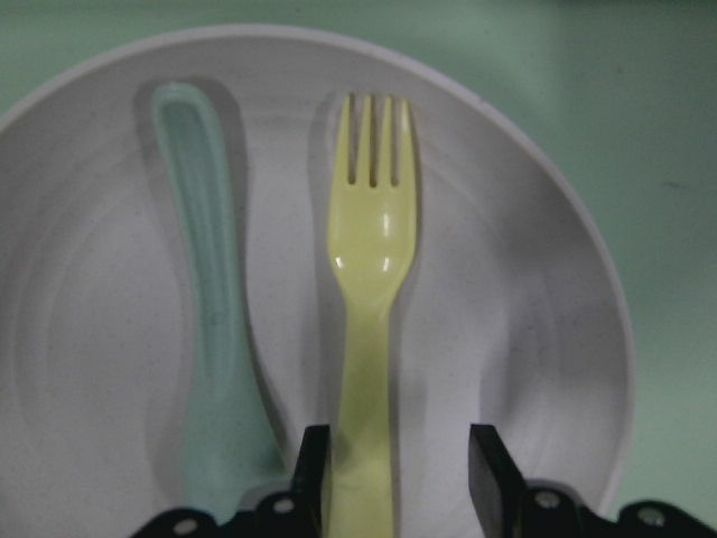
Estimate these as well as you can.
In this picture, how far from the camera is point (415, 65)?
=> 4.9 in
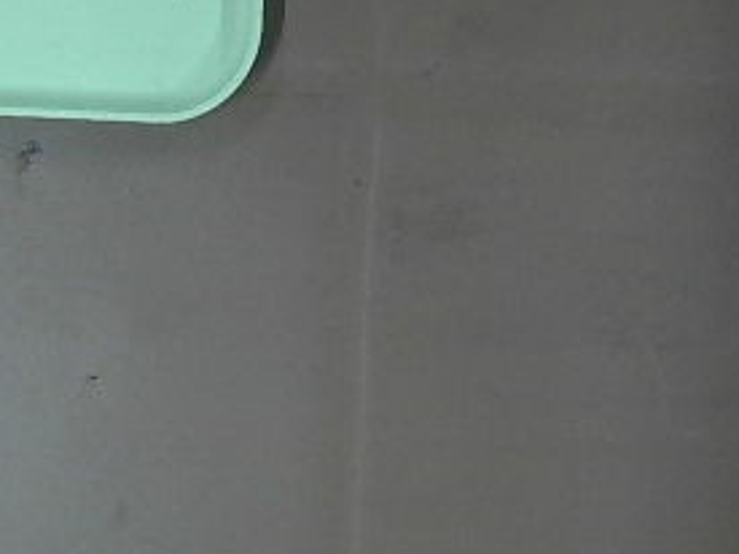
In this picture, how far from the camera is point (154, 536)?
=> 18.0 in
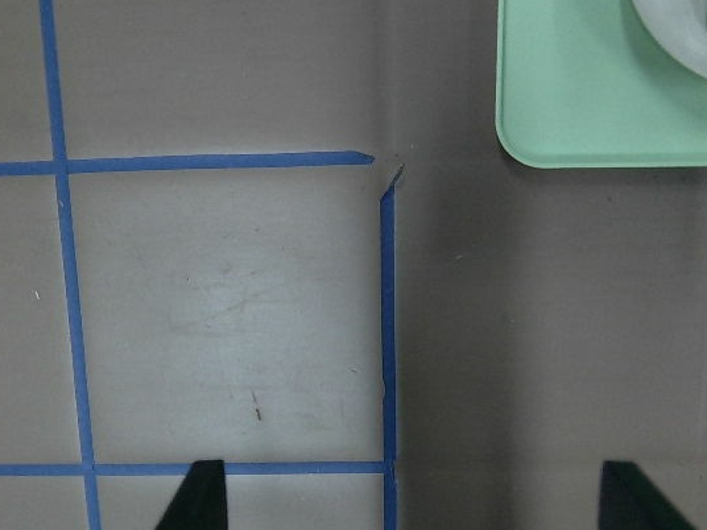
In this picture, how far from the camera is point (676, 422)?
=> 18.5 in
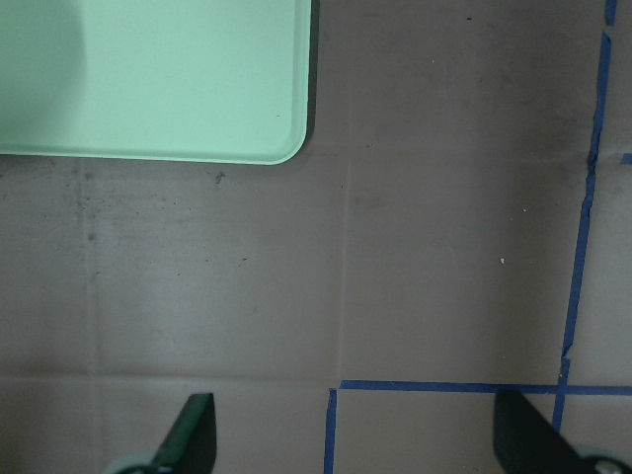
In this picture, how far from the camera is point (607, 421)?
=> 19.2 in
